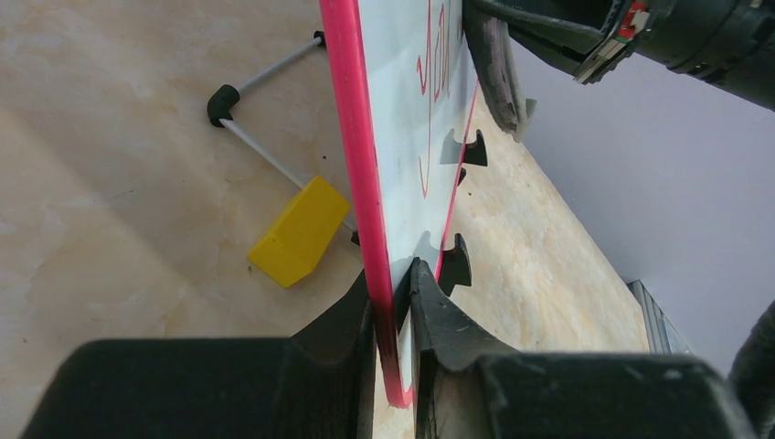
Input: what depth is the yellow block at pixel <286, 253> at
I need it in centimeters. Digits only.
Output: 18.0
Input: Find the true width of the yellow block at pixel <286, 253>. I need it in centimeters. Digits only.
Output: 2.7
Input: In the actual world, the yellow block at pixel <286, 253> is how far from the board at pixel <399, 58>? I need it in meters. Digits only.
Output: 0.109
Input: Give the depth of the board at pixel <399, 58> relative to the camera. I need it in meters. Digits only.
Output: 0.102
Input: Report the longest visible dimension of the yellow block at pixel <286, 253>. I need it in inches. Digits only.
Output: 2.2
